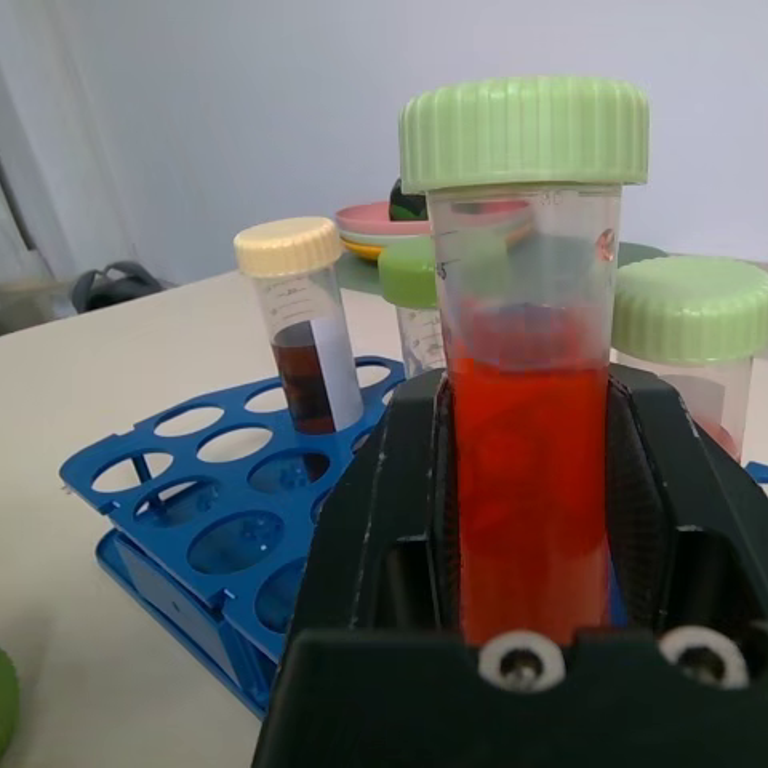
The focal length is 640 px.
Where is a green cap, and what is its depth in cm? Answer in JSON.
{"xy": [508, 128], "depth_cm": 7.1}
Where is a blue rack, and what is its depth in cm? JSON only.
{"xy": [208, 543], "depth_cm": 19.0}
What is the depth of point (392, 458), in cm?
7.5
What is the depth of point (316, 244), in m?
0.210
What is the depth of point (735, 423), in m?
0.123
